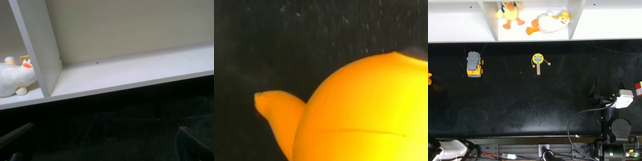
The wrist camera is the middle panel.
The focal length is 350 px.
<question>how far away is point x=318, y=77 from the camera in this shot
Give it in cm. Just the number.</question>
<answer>21.4</answer>
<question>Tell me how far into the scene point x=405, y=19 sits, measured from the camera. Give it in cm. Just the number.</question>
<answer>21.9</answer>
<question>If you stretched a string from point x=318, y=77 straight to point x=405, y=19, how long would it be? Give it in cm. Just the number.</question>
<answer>6.5</answer>
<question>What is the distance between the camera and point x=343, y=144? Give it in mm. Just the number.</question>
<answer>72</answer>
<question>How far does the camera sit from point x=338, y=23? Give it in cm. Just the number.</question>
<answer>22.2</answer>
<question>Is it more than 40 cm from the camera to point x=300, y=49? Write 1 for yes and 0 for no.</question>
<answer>0</answer>
